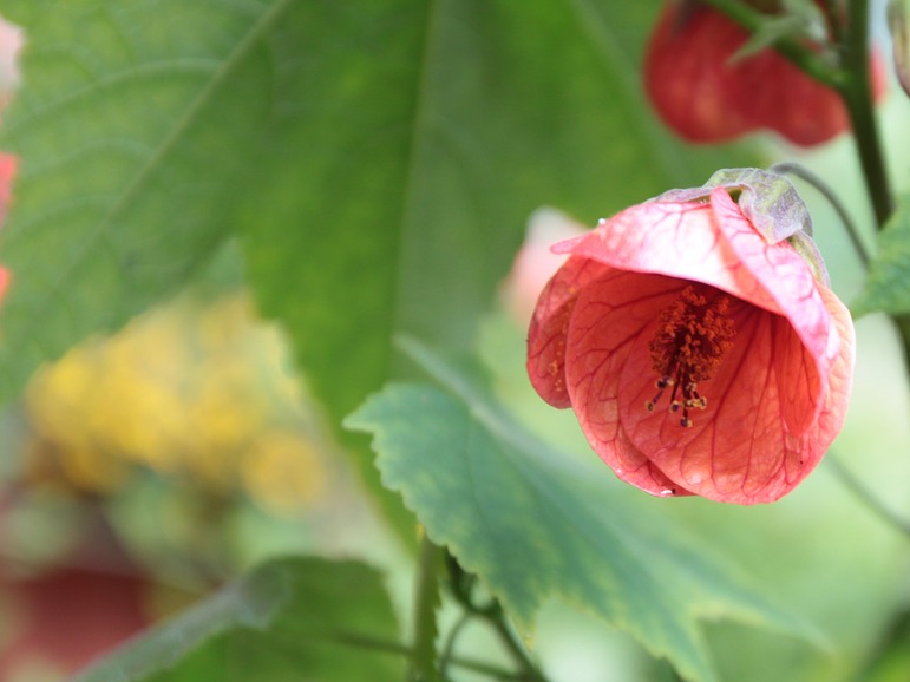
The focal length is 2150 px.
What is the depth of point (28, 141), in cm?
38.2
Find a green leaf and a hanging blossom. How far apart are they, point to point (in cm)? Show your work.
Green leaf: pixel (551, 525), depth ≈ 36.7 cm
Hanging blossom: pixel (699, 340), depth ≈ 34.2 cm
Gap across the image ≈ 4.0 cm
Depth gap = 36.7 − 34.2 = 2.5 cm
Distance = √(gap across the image² + depth gap²) = √(4.0² + 2.5²) = 4.7 cm
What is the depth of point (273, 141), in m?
0.42
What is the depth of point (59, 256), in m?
0.39
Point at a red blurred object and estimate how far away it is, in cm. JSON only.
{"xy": [717, 38], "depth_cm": 39.7}
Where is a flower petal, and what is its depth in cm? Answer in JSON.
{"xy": [718, 260], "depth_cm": 30.4}
